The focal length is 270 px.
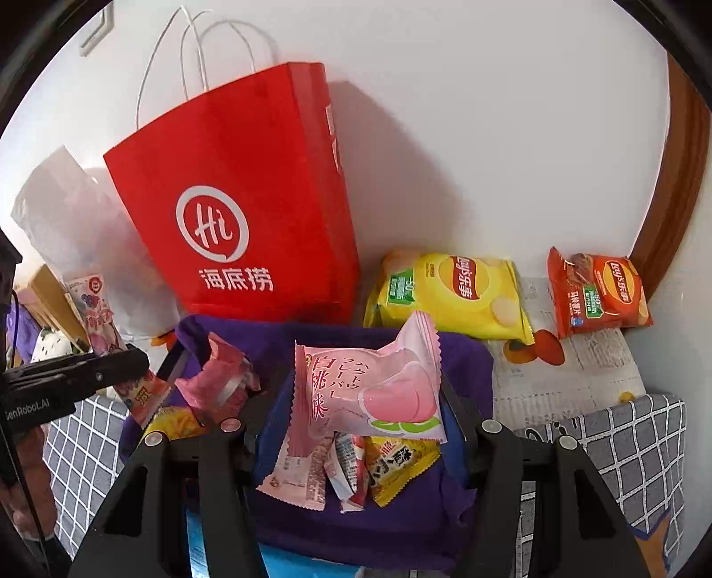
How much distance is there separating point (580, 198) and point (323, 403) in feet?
1.234

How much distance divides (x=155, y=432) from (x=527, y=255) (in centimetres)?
41.1

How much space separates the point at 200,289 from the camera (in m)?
0.284

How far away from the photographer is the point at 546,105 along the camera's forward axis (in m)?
0.183

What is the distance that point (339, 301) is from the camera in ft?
0.878

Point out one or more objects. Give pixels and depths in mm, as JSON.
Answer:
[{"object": "orange chips bag", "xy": [596, 293], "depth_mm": 256}, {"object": "yellow chips bag", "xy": [449, 298], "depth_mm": 279}, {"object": "red paper bag", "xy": [240, 231], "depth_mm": 219}, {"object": "pink peach snack packet", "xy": [369, 387], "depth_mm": 95}]

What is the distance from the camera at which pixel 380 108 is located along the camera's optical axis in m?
0.223

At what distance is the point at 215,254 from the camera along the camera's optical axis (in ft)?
0.795

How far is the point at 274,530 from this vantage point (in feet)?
0.501

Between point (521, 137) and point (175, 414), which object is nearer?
point (175, 414)

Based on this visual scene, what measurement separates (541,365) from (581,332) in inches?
3.41

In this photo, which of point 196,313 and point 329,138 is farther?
point 196,313

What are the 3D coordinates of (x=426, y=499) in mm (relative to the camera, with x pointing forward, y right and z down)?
(168, 50, 152)

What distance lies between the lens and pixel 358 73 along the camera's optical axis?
0.196 m

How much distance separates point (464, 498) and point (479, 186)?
303 millimetres

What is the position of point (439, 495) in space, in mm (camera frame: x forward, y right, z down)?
(168, 60, 149)

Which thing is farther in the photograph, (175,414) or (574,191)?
(574,191)

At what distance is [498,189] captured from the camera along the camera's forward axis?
0.885 feet
